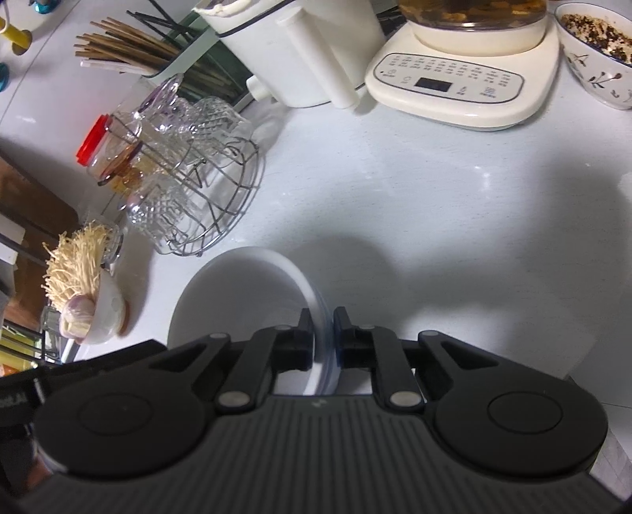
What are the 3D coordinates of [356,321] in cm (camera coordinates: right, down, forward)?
(2.4, 5.1, 19.0)

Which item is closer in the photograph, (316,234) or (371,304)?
(371,304)

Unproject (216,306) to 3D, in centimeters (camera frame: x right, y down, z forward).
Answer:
(-6.8, 4.0, 18.0)

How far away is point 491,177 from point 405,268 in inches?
3.69

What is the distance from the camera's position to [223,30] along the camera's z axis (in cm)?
22.5

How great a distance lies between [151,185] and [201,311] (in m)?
0.14

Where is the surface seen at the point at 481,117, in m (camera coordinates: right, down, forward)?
(0.114, -0.091, 0.170)

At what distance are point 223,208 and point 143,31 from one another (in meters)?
0.32

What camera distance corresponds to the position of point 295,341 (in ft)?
0.33

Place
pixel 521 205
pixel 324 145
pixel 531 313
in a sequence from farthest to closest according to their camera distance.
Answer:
pixel 324 145 > pixel 521 205 > pixel 531 313

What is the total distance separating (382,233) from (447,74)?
0.474ft

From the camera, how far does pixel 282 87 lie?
0.970 feet

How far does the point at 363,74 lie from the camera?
10.76 inches

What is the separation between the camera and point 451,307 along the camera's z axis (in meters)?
0.16

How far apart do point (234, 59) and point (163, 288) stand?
328 mm

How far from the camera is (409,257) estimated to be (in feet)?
0.63

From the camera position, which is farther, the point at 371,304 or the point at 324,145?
the point at 324,145

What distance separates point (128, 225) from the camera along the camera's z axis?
18.06 inches

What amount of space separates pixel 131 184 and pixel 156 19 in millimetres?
281

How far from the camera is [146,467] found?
3.1cm

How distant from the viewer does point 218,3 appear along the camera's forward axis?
18.9 cm

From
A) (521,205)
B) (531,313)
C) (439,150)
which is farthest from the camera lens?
(439,150)

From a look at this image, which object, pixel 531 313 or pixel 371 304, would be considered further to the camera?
pixel 371 304
